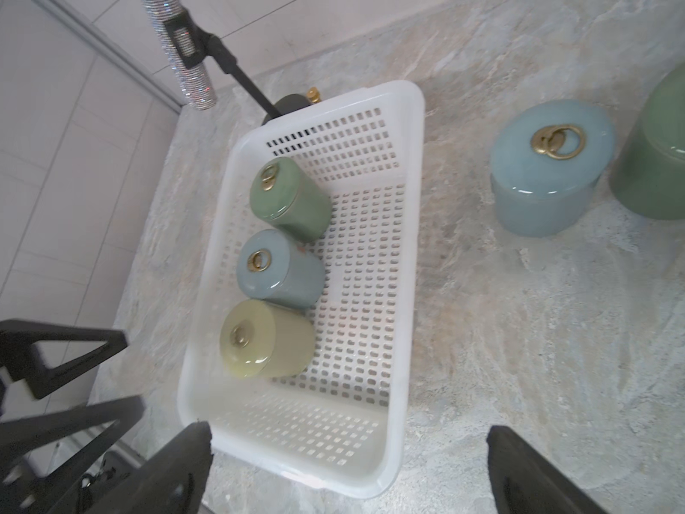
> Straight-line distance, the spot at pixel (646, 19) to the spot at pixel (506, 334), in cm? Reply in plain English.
Measured in 3D, the distance from the spot at pixel (646, 19) to the spot at pixel (506, 334) is 33 cm.
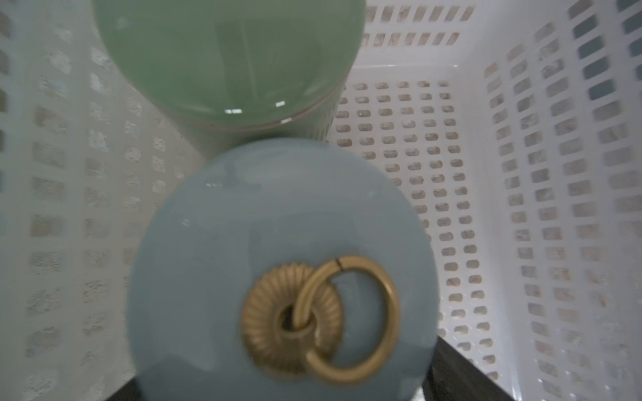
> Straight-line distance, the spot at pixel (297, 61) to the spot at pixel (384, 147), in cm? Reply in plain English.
Measured in 3D, the distance from the spot at pixel (297, 61) to the spot at pixel (384, 147) is 11 cm.
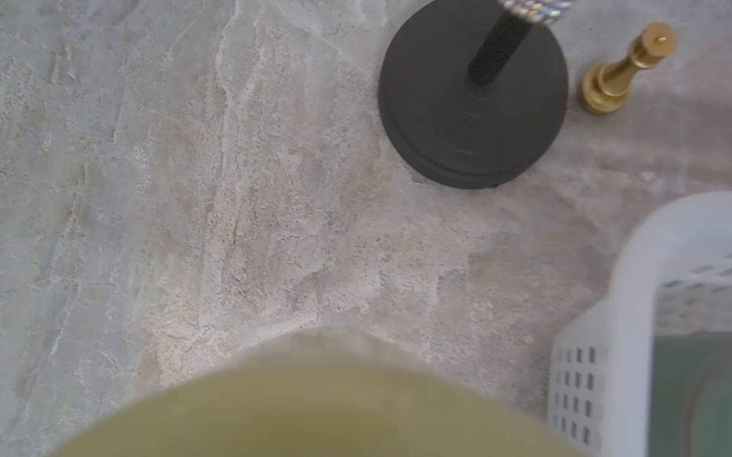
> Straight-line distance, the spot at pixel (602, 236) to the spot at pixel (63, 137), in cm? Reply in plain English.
Measured in 3D, the distance from the spot at pixel (602, 236) to the spot at pixel (63, 137) is 33 cm.
